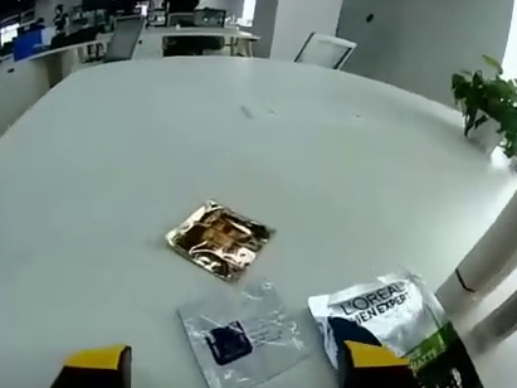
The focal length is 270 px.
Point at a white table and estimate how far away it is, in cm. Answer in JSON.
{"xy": [131, 165], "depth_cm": 26.9}
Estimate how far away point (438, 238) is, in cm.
23.4
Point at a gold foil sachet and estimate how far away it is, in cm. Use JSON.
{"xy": [220, 239], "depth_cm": 20.5}
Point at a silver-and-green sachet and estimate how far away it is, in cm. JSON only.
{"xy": [396, 329], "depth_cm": 15.4}
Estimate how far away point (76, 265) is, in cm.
17.4
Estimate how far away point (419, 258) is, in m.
0.210
